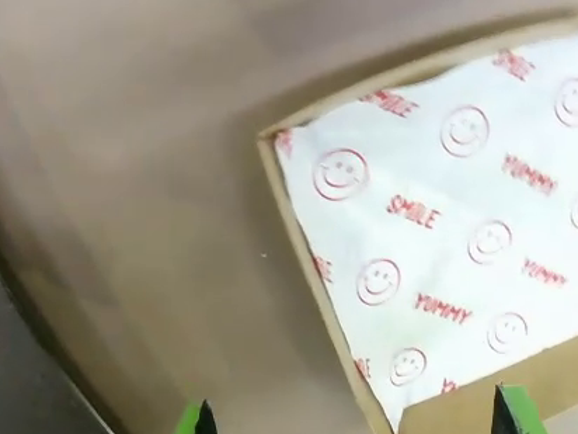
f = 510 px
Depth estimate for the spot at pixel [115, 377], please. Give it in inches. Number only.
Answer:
7.5
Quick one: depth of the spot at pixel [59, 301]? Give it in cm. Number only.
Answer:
17.8
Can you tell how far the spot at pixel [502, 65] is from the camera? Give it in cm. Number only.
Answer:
14.7
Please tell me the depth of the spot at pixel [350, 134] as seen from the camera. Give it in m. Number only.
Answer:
0.147
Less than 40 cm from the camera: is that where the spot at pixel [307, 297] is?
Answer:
yes
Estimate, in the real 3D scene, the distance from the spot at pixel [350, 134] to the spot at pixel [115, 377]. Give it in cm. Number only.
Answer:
13.3
